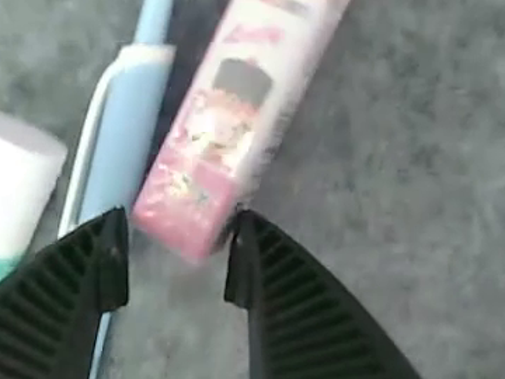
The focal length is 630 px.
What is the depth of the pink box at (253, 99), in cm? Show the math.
Actual size ≈ 2.0 cm
Opposite edges: (196, 72), (289, 117)
Size in pixels = √((289 − 196)² + (117 − 72)²) = 103 px
Distance from the camera = focal length × actual size / size in pixels = 630 × 2.0 / 103 = 12.2 cm
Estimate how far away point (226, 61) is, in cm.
12.0
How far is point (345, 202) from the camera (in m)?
0.138
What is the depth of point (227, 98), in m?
0.120
